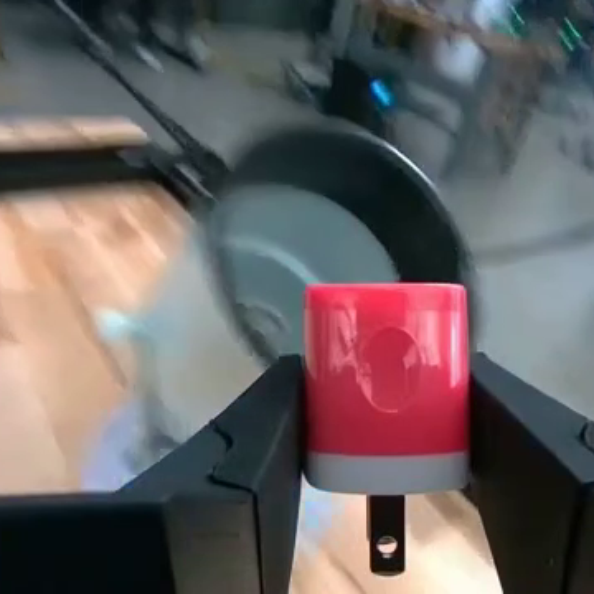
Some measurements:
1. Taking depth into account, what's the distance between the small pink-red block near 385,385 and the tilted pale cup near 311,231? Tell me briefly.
The small pink-red block near 385,385 and the tilted pale cup near 311,231 are 144 mm apart.
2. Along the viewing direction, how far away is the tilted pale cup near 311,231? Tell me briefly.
Along the camera's viewing axis, the tilted pale cup near 311,231 is 224 mm out.
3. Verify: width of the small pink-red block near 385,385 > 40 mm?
No.
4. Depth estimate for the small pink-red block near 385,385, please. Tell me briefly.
The z-distance from the camera to the small pink-red block near 385,385 is 88 mm.
